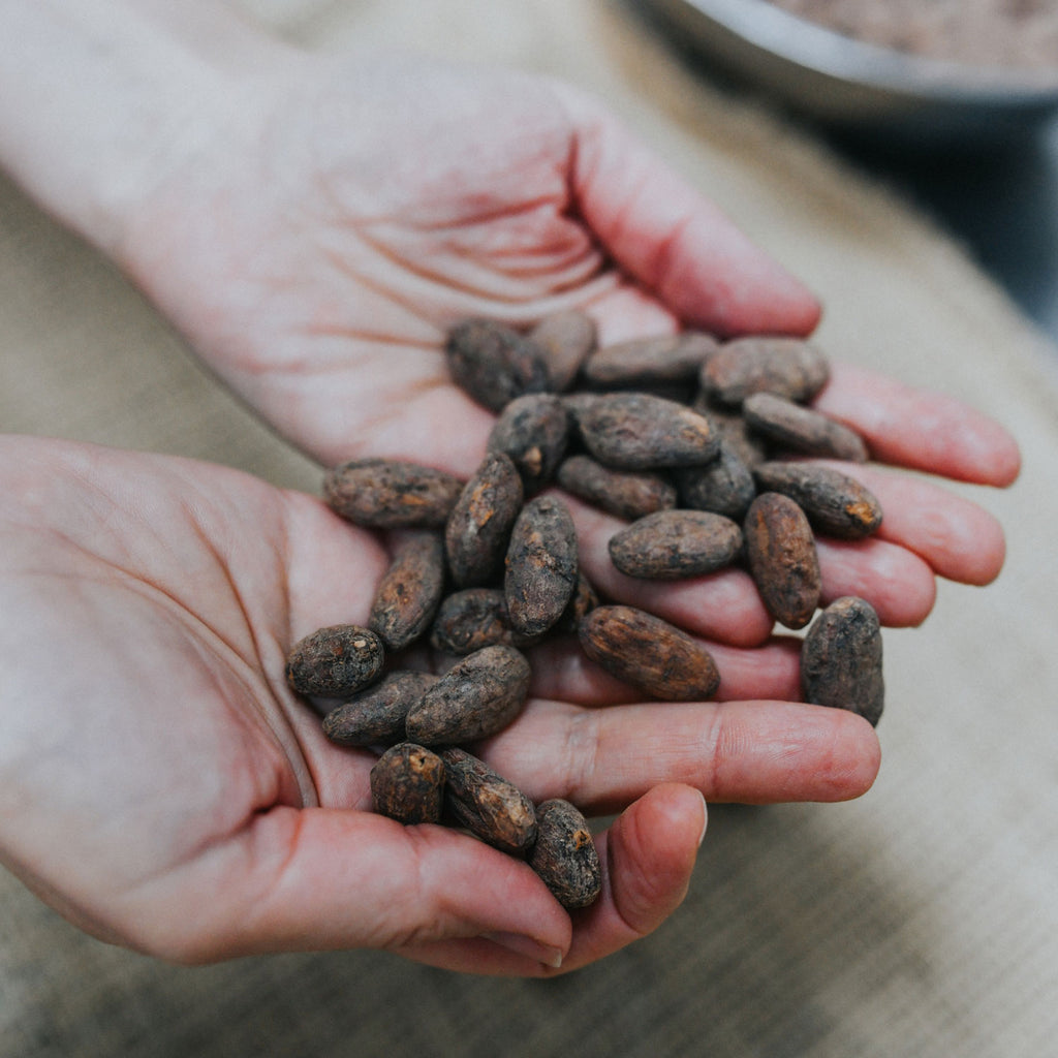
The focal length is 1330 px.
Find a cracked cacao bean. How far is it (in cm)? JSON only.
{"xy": [645, 432], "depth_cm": 22.4}
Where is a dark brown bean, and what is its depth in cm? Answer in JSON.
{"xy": [649, 654], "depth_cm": 20.8}
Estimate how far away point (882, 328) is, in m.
0.32
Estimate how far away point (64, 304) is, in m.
0.31
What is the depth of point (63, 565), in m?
0.18
